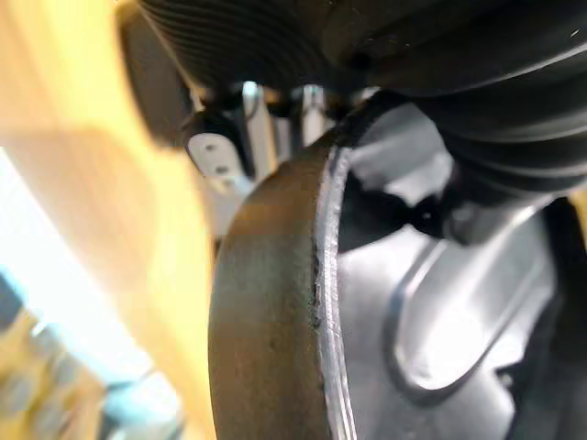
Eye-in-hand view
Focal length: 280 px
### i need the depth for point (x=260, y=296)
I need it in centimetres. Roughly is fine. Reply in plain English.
It's 7 centimetres away.

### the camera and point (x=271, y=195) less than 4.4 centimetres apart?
no

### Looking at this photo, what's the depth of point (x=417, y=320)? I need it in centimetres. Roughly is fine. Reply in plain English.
I'd estimate 16 centimetres.

